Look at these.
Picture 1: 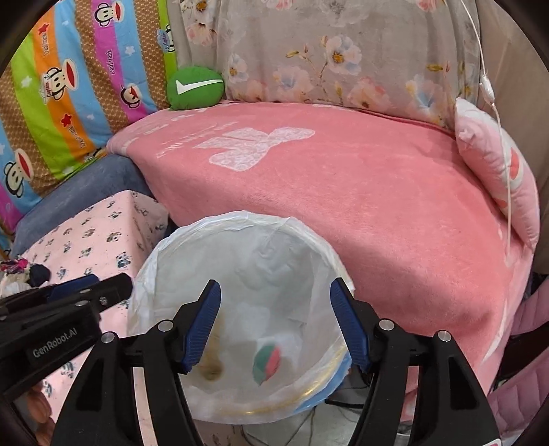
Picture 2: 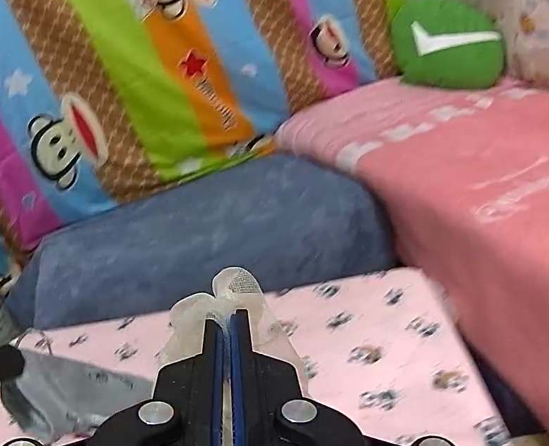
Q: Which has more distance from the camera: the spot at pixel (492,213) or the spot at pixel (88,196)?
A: the spot at pixel (88,196)
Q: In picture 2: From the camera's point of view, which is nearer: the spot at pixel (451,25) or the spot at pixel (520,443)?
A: the spot at pixel (520,443)
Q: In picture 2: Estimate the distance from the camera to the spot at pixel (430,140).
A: 85.0 centimeters
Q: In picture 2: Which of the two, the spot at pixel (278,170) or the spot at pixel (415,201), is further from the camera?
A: the spot at pixel (278,170)
